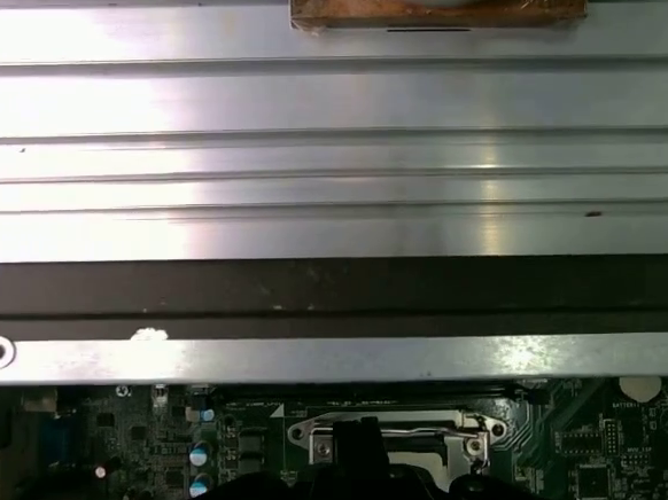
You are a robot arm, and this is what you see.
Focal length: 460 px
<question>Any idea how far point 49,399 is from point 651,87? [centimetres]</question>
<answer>approx 34 centimetres</answer>
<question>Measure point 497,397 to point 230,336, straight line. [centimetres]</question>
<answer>It comes to 18 centimetres.</answer>
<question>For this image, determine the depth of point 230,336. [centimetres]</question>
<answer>It's about 7 centimetres away.</answer>
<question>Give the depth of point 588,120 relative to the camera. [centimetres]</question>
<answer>Around 25 centimetres.</answer>
